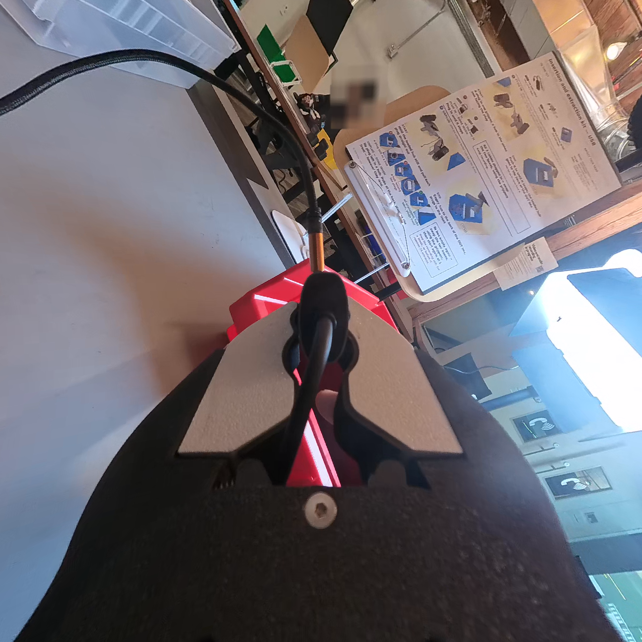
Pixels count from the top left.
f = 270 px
Which one's nearer, the spot at (250, 601) or the spot at (640, 179)? Answer: the spot at (250, 601)
Which one is less deep in the scene, the spot at (576, 34) or the spot at (444, 615)? Answer: the spot at (444, 615)
How far is the spot at (639, 354) from me, looking through this camera? No need to be exact. Answer: 30 centimetres
The spot at (575, 306) farther than the spot at (112, 6) by? No need to be exact. Answer: 19 centimetres
